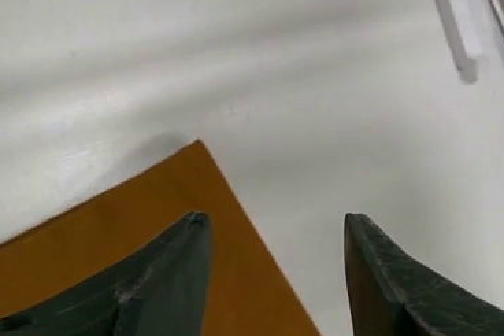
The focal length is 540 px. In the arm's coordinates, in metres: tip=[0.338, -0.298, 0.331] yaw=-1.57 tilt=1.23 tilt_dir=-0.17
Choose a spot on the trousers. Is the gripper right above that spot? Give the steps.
Trousers: pixel (246, 307)
Where the gripper would land: (116, 292)
Offset right in the image ~ 0.099 m
Offset up in the image ~ -0.012 m
Image right, in the arm's axes = (cos(yaw), sin(yaw)) = (cos(-1.57), sin(-1.57)) = (0.001, -1.000)
Image up, in the arm's axes = (-sin(yaw), cos(yaw)) = (1.000, 0.001)
Move = offset right * image right + offset up * image up = 0.099 * (0.001, -1.000) + (-0.012) * (1.000, 0.001) = (-0.012, -0.099) m
Target = tip + move = (0.338, -0.298) + (-0.012, -0.099) = (0.326, -0.397) m
Length of the move = sqrt((-0.012)**2 + (-0.099)**2) = 0.100 m
Lined up (within 0.02 m)? 0.100 >= 0.02, so no
